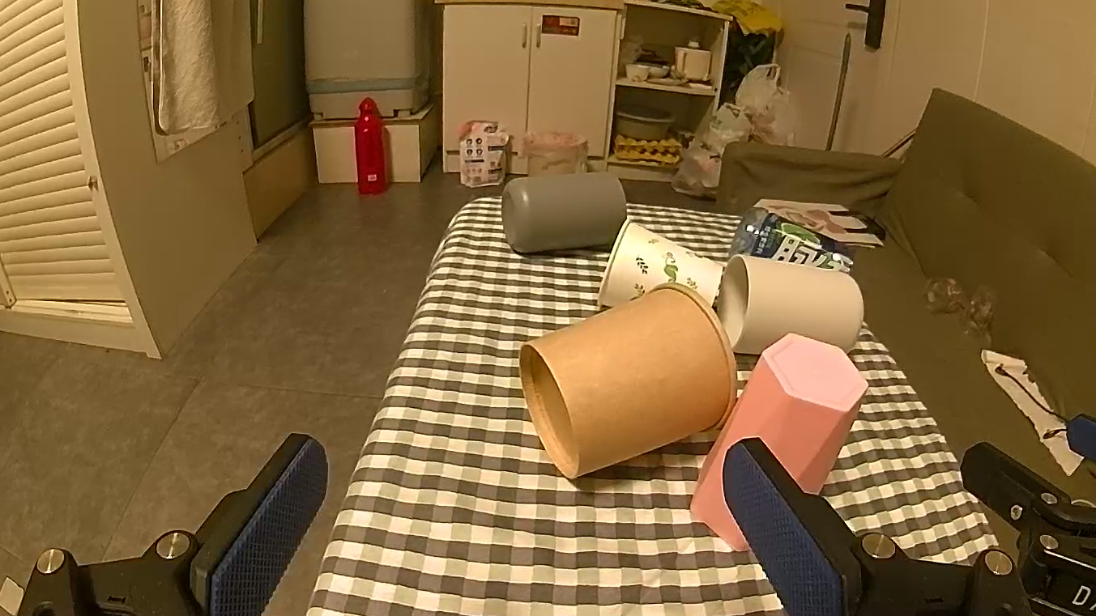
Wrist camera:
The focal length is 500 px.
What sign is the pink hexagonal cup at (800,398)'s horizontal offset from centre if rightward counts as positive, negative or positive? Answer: positive
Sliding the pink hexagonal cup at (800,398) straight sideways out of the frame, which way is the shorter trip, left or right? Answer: right
